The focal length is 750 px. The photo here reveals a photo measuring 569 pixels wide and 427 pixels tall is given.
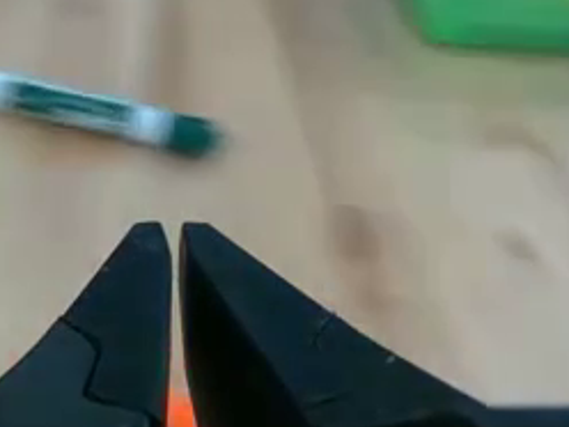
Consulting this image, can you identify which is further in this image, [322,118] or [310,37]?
[310,37]

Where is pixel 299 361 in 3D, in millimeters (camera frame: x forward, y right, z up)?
(70, 1, -13)

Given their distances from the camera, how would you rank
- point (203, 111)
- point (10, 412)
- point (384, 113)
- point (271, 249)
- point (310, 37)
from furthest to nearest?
1. point (310, 37)
2. point (384, 113)
3. point (203, 111)
4. point (271, 249)
5. point (10, 412)

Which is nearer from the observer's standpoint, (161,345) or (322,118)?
(161,345)

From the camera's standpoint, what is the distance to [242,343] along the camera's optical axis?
0.253 ft

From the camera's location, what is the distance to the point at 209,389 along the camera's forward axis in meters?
0.090

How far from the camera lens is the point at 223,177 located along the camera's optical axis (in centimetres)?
33.6

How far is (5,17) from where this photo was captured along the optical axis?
0.405 m

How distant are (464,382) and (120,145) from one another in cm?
17.0

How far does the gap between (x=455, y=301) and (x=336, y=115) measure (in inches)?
4.72

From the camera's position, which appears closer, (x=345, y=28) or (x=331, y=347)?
(x=331, y=347)

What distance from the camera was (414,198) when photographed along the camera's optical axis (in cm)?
35.0

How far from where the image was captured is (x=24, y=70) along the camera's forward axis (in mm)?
369

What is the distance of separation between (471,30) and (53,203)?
26.6 cm

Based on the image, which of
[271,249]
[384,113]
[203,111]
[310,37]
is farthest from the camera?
[310,37]

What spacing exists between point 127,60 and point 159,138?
0.264 ft

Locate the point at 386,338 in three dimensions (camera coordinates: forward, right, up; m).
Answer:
(0.287, 0.034, -0.044)

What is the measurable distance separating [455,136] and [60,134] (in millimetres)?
193

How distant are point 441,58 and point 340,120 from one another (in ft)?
0.316

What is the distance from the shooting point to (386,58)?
17.21 inches

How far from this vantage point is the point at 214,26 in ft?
1.424

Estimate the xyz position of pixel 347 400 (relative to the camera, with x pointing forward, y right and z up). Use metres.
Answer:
(0.064, 0.005, -0.015)

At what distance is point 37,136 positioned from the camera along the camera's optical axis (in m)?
0.332
